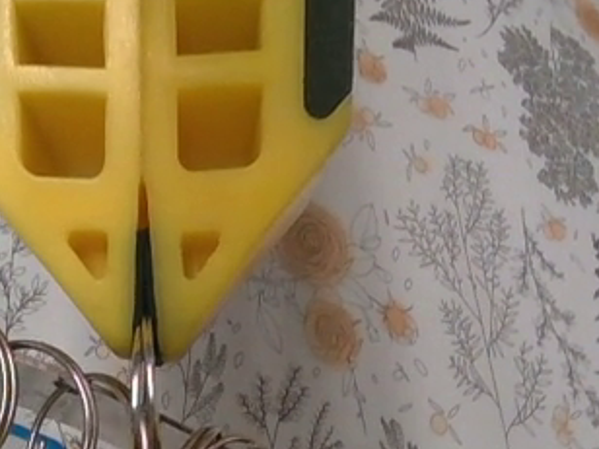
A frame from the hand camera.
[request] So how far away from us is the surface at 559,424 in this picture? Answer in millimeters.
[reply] 390 millimeters
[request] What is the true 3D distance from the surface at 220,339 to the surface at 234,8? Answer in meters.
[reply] 0.227 meters
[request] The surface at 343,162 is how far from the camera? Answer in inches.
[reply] 14.9 inches
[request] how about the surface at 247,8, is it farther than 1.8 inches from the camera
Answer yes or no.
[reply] yes
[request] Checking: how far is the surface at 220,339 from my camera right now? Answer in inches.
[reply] 12.1 inches
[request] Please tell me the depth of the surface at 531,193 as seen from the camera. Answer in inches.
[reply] 17.6 inches
